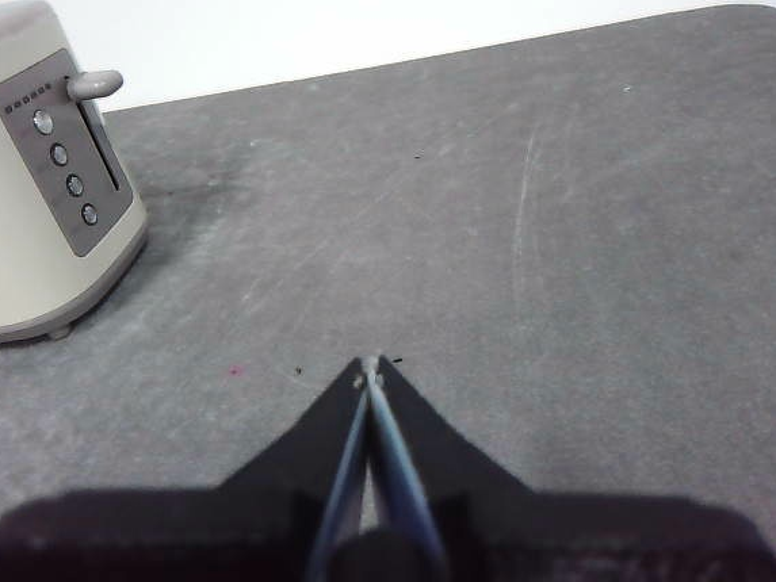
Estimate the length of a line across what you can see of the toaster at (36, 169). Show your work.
True span ~ 20.1 cm
Edge pixels: (36, 0), (36, 334)
Span in pixels = 334 - 0 = 334 px
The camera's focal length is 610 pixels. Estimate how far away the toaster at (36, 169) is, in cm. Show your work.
Distance from the camera = focal length * true span / span in pixels = 610 * 20.1 / 334 = 36.7 cm
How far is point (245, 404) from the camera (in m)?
0.308
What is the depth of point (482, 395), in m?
0.280
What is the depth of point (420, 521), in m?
0.078
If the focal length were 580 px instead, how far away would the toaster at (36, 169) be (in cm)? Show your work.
Distance from the camera = focal length * true span / span in pixels = 580 * 20.1 / 334 = 34.9 cm
